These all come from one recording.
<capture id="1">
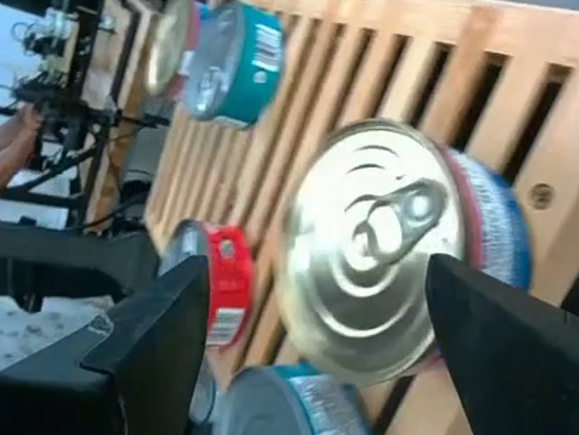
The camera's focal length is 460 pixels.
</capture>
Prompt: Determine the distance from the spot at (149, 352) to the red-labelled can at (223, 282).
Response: Approx. 8.1 inches

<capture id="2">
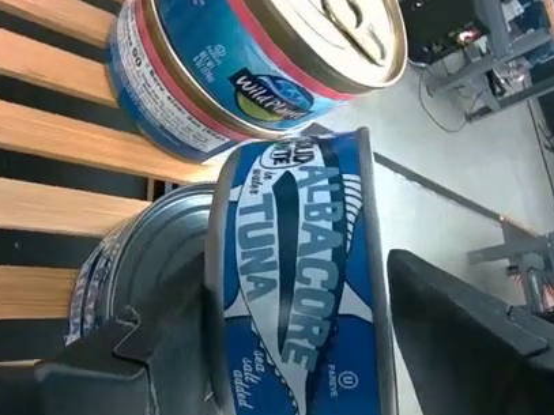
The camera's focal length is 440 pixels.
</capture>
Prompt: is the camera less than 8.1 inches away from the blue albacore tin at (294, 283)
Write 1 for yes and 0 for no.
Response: 1

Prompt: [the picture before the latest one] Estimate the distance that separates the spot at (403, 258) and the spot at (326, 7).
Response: Approx. 7.1 inches

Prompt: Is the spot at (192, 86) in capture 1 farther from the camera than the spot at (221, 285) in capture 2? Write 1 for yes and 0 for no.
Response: 1

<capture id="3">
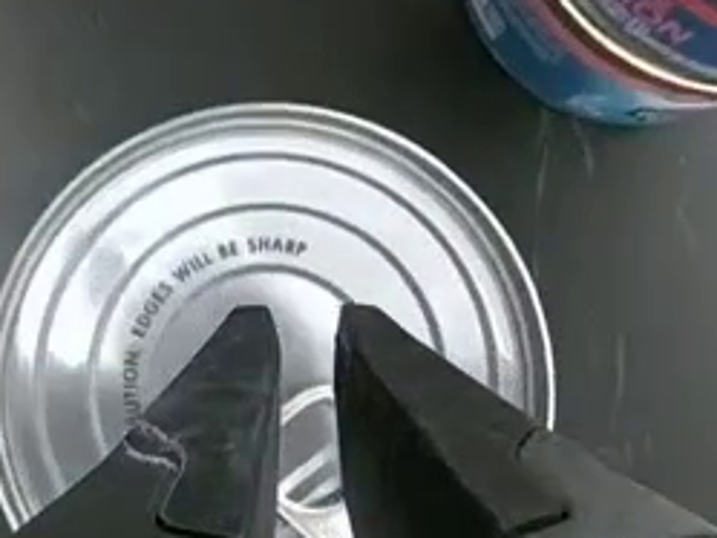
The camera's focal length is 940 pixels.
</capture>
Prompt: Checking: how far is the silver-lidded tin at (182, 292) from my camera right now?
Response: Approx. 5.6 inches

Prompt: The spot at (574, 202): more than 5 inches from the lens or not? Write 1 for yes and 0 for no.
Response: 1

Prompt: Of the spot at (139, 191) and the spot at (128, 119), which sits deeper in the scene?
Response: The spot at (128, 119)

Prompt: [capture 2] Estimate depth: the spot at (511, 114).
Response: Approx. 156.0 inches

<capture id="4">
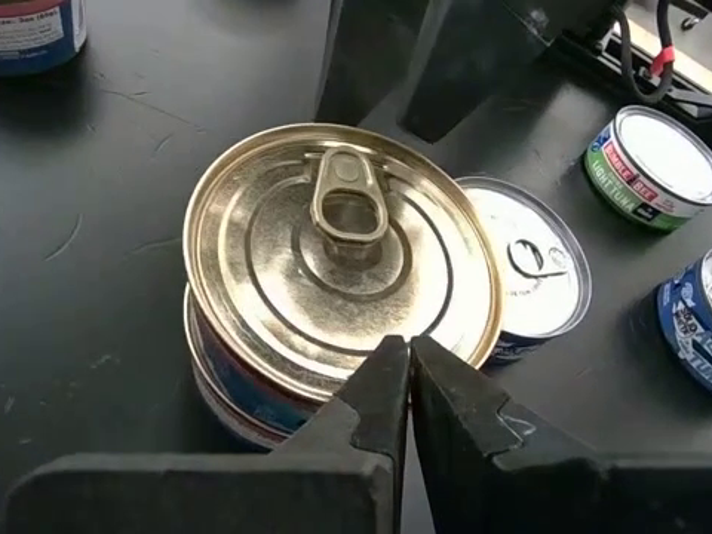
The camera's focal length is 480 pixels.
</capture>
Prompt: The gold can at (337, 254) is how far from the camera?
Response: Approx. 4.9 inches

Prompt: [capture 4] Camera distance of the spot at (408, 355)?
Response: Approx. 3.7 inches

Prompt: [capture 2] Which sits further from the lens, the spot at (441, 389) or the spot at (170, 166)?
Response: The spot at (170, 166)

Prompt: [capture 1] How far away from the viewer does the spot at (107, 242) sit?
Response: Approx. 21.8 inches

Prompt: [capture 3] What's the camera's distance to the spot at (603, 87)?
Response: Approx. 8.0 inches

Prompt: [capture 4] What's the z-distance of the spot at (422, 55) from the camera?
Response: Approx. 4.4 inches

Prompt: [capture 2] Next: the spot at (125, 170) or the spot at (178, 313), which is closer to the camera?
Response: The spot at (178, 313)

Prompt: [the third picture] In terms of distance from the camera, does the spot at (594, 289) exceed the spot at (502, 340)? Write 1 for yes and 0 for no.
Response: 1

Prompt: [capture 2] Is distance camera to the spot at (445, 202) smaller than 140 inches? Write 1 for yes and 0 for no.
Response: 1

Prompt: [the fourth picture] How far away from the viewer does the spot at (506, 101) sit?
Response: Approx. 13.3 inches

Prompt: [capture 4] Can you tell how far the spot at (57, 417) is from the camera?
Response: Approx. 6.2 inches

